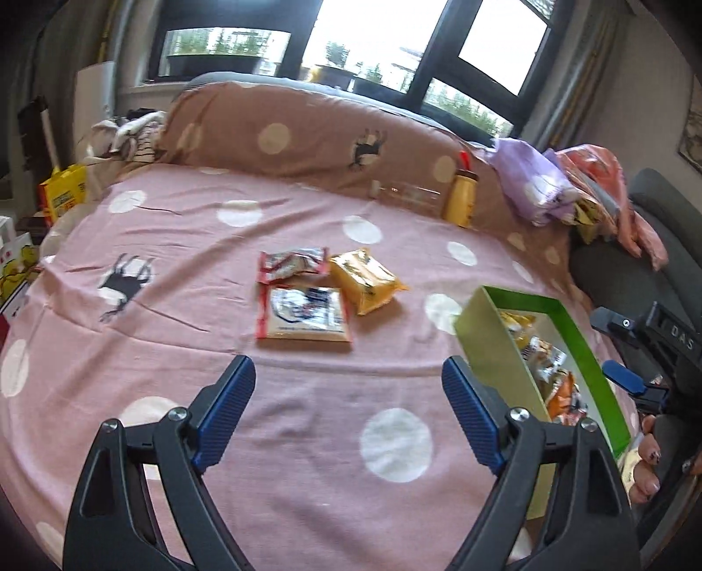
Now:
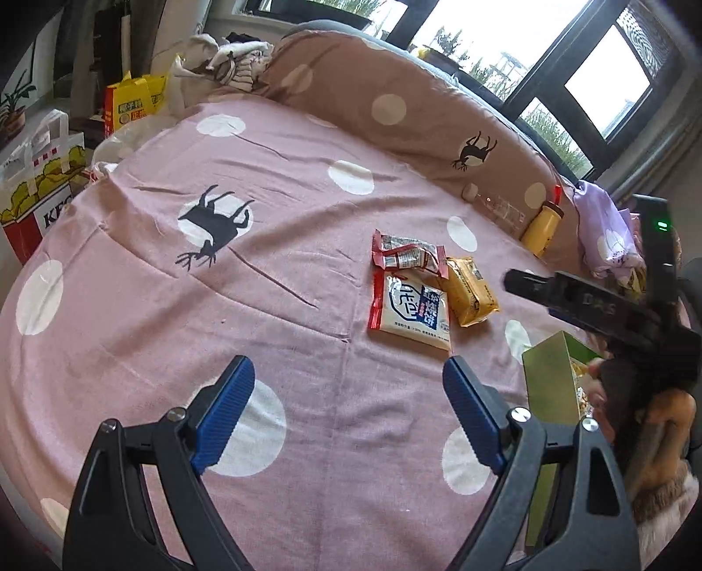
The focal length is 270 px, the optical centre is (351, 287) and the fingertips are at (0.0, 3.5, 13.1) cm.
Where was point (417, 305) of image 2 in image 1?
[302, 307]
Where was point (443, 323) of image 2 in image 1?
[336, 317]
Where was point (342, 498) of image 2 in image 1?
[250, 495]
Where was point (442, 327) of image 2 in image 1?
[335, 321]
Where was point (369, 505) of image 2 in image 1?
[281, 501]
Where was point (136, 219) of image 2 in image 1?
[68, 295]
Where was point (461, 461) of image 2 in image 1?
[387, 448]
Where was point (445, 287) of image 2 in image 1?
[339, 283]
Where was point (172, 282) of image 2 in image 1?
[98, 337]
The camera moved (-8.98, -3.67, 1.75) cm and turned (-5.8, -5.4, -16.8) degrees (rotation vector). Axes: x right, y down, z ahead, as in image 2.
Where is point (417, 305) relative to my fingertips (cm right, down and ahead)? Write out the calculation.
Same point in image 1: (302, 307)
Lens distortion: small
With the camera's turn undone = (302, 307) rotated by (5.8, 5.4, 16.8) degrees = (328, 269)
Disparity in x = 328 − 417 = -89 px
Pixels from centre = 328 − 351 = -23 px
Depth = (focal length × move right − pixels from centre × move ahead) ÷ disparity = (270 × (-8.98) − (-23) × 1.75) ÷ (-89) = (-2424.6 − (-40.25)) ÷ (-89) = -2384.35 ÷ (-89) = 26.8 cm
Right of the camera = (x − centre x) × depth ÷ focal length = (417 − 351) × 26.8 ÷ 270 = 6.6 cm
Down from the camera = (y − centre y) × depth ÷ focal length = (305 − 287) × 26.8 ÷ 270 = 1.8 cm
Offset = (right, down, depth) − fingertips = (6.6, 1.8, 26.8) − (0.0, 3.5, 13.1) = (6.6, -1.7, 13.7) cm
Is that point where the fingertips would close? no
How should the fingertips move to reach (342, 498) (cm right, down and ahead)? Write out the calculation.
Same point in image 1: (250, 495)
Lens distortion: too large to triangulate
Estimated depth ≈ 14.6 cm
Right of the camera ≈ -0.7 cm
Down from the camera ≈ 14.7 cm
Offset = (right, down, depth) − fingertips = (-0.7, 14.7, 14.6) − (0.0, 3.5, 13.1) = (-0.7, 11.2, 1.5) cm
Is that point where the fingertips would close? no
